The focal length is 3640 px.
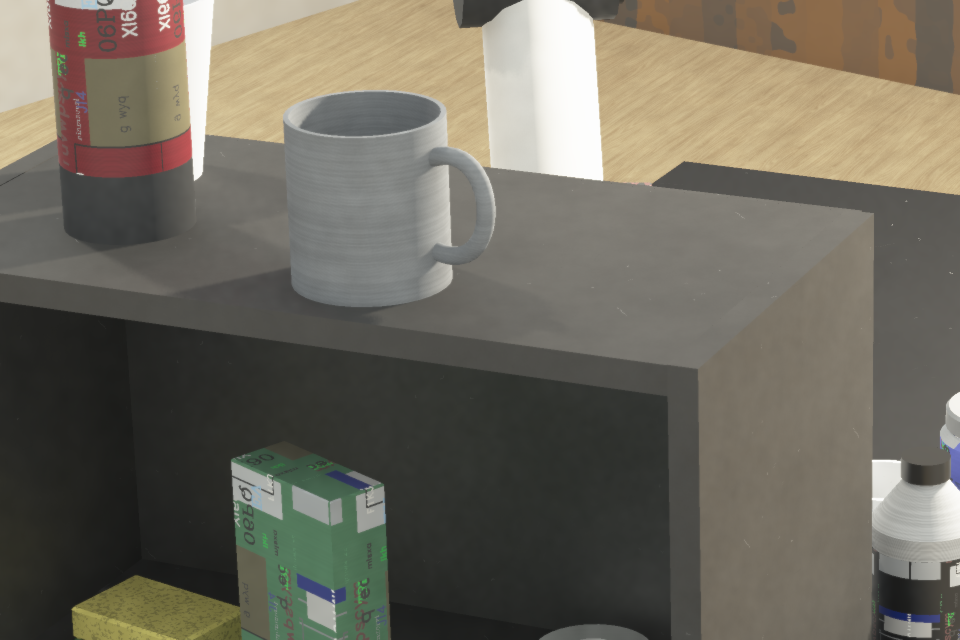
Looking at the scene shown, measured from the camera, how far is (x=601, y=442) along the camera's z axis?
2.188m

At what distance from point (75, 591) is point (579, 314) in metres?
0.517

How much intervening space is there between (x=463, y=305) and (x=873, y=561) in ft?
1.265

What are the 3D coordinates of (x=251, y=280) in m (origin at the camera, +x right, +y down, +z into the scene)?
(-0.125, -0.022, 1.988)

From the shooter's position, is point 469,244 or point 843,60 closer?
point 469,244

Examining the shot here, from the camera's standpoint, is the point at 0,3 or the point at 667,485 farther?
the point at 0,3

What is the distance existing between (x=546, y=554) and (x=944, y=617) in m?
0.245

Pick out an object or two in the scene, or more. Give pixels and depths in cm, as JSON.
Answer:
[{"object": "mug", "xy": [375, 198], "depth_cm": 192.1}]

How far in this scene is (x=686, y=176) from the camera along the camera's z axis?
3.139m

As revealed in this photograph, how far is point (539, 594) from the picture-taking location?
7.360 feet

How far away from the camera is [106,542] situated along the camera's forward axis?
2.325 metres

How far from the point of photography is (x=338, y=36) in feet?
22.090

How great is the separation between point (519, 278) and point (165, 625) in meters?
0.376

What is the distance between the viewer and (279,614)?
2.071 metres

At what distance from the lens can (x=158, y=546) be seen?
236.0 centimetres

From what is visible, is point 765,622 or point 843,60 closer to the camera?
point 765,622

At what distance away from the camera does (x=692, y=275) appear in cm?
197.3

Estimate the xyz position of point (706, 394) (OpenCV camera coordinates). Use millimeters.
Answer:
(116, 38, 1854)
